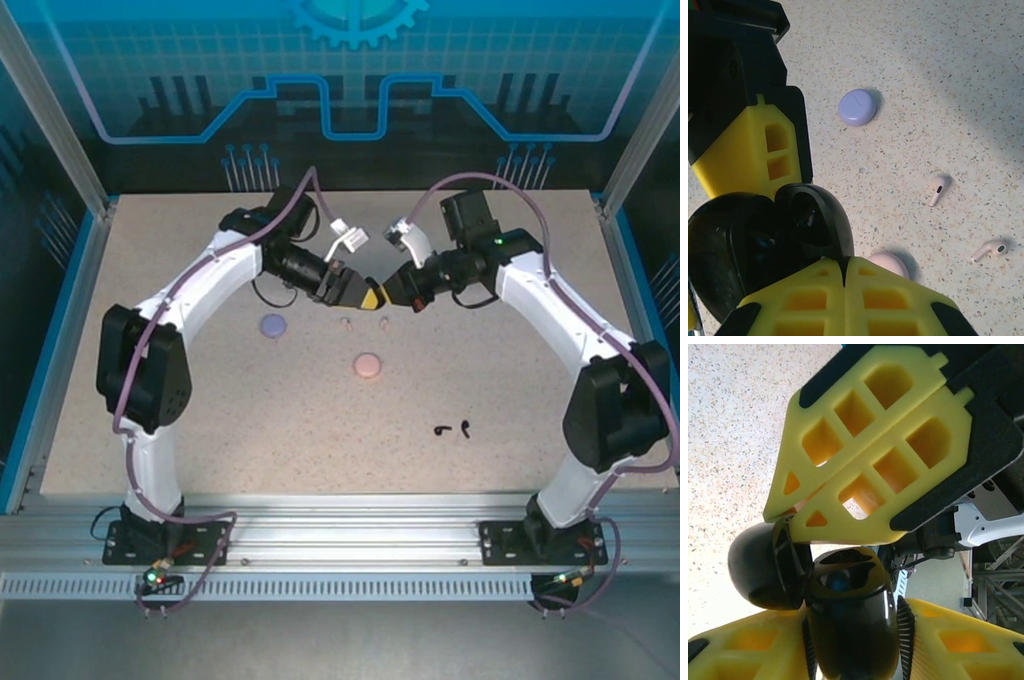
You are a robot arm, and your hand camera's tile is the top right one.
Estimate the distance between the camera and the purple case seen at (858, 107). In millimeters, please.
340 millimetres from the camera.
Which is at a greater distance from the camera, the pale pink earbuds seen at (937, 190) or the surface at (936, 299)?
I think the pale pink earbuds seen at (937, 190).
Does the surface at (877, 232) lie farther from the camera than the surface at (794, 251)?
Yes.
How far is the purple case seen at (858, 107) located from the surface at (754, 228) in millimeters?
It comes to 277 millimetres.
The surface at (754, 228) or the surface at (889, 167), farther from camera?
I think the surface at (889, 167).
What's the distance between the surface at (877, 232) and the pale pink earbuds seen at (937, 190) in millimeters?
About 78 millimetres apart.
